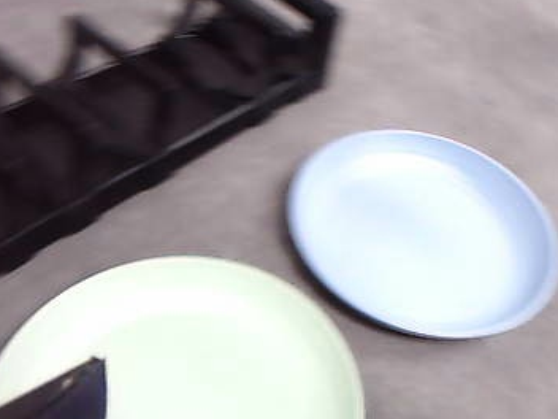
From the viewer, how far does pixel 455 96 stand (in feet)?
2.194

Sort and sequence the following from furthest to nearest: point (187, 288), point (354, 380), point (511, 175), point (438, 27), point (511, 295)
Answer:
point (438, 27) → point (511, 175) → point (511, 295) → point (187, 288) → point (354, 380)

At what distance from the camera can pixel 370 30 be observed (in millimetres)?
722

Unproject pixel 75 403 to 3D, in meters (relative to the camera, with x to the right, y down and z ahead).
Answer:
(-0.032, 0.031, 0.119)

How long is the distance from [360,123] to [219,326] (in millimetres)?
246

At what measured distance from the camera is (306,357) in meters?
0.447

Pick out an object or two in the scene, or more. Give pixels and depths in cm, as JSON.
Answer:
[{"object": "blue plate", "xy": [422, 230], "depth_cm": 54.2}, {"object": "rack", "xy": [72, 121], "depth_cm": 46.5}]

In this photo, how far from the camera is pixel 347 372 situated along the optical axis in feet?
1.392

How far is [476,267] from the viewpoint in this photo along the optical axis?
524 mm

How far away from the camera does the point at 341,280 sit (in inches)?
19.52

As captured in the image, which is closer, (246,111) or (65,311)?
(65,311)

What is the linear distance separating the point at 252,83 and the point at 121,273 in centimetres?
21.8

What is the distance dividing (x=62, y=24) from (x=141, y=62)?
183 mm

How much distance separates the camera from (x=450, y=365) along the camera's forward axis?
463 millimetres

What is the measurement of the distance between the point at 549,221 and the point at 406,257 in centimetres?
12.5

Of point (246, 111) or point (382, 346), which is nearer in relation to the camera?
point (382, 346)

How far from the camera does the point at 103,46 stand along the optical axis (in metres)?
0.528

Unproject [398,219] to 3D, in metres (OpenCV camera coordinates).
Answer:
(0.092, 0.008, 0.547)
